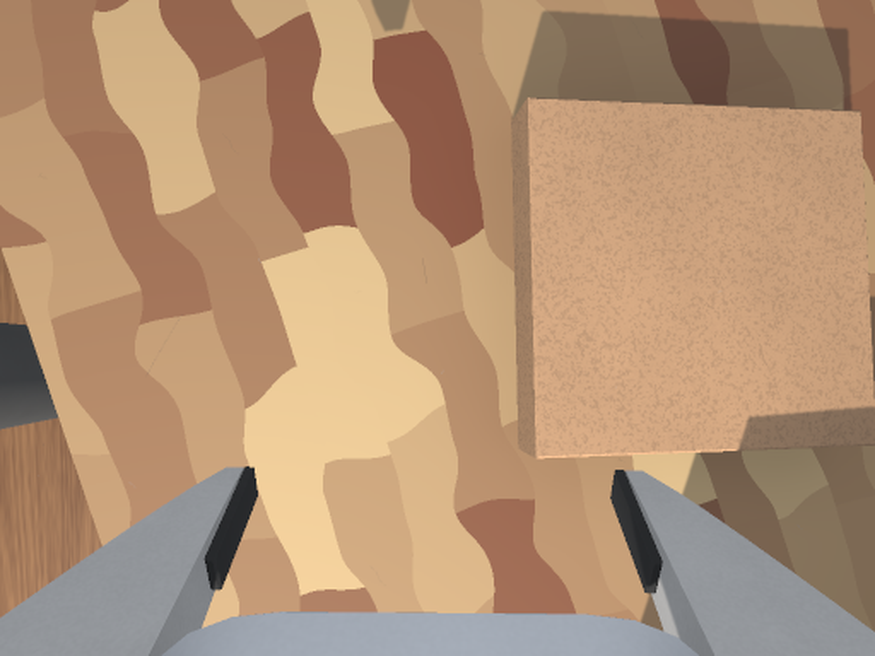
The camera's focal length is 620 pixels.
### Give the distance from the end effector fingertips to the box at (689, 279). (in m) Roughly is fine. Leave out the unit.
0.13

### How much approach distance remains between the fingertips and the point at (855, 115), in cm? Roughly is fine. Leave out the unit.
13

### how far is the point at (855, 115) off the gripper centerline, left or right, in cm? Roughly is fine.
16 right

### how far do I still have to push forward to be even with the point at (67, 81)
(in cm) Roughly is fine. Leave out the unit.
13

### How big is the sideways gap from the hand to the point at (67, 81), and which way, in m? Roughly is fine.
0.13 left

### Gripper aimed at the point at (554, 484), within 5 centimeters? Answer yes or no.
No

